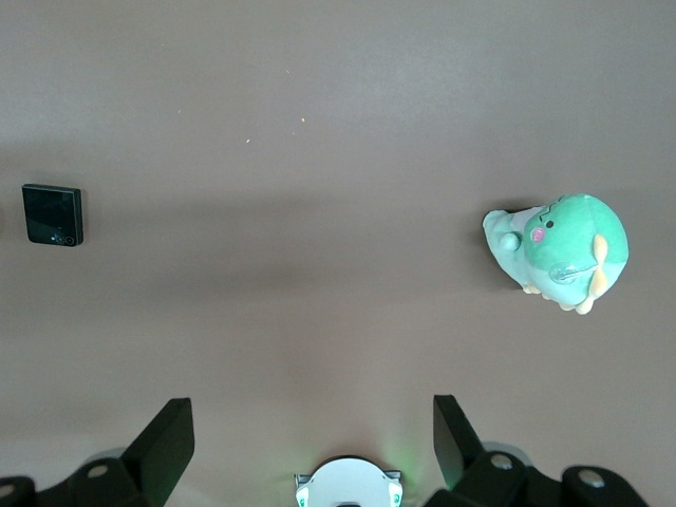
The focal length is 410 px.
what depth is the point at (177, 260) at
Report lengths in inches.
24.0 in
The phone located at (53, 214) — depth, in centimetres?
57.3 cm
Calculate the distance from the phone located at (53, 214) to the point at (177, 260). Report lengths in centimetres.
18.0 cm
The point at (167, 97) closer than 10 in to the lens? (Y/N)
N
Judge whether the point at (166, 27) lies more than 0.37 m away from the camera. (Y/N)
Y
